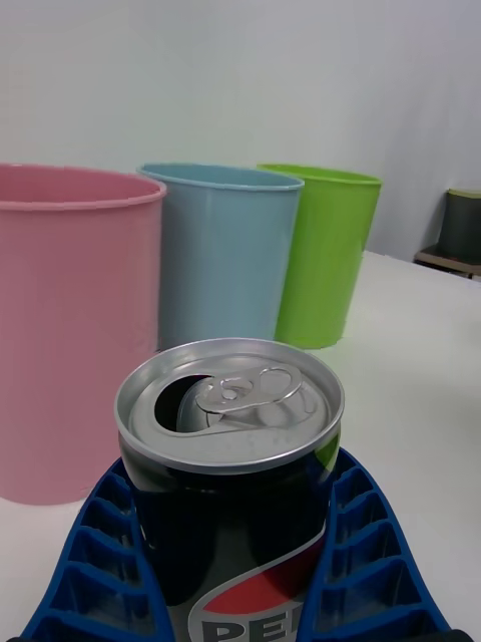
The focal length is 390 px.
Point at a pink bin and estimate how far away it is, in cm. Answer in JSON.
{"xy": [79, 275], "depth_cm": 22.1}
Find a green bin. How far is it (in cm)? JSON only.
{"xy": [333, 224], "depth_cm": 45.9}
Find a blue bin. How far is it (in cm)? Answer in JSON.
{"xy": [225, 251], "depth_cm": 34.6}
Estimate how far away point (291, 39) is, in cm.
60.2
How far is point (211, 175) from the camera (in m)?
0.457
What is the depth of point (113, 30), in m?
0.408
